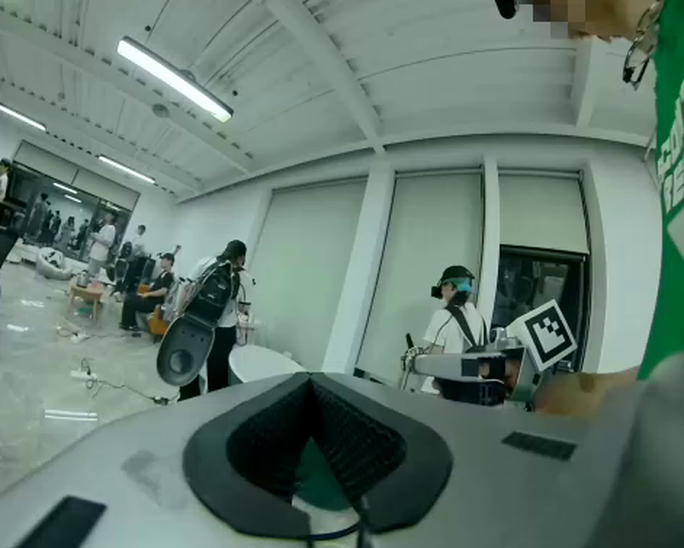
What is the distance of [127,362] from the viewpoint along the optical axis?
4.877 feet

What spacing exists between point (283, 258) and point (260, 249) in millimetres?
488

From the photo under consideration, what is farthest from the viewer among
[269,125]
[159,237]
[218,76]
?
[159,237]

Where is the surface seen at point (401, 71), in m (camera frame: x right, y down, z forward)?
(0.512, -1.497, 1.287)

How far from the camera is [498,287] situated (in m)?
1.504

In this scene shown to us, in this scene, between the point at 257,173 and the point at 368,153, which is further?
the point at 257,173

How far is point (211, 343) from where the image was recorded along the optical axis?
1.271 metres

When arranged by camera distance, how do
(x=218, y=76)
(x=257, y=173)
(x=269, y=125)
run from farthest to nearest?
(x=257, y=173) > (x=269, y=125) > (x=218, y=76)

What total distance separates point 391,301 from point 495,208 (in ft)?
3.488

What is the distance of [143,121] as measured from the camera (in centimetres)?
189.8

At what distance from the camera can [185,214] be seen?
13.497 feet

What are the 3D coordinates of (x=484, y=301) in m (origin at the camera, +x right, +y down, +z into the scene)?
(0.922, 0.180, 1.331)

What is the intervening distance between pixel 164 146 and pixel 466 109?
4145 millimetres

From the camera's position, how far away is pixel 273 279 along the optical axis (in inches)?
100.47

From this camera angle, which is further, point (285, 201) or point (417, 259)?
point (285, 201)

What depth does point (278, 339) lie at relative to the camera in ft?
7.518

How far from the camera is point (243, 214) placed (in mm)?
2950

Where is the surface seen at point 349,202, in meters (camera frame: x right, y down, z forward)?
(0.091, -0.771, 2.317)

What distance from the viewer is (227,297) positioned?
4.483 ft

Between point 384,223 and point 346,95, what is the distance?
1108 millimetres

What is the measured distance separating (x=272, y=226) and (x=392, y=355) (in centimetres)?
219.4

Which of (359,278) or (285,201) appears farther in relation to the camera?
(285,201)

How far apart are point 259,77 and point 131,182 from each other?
4.430m
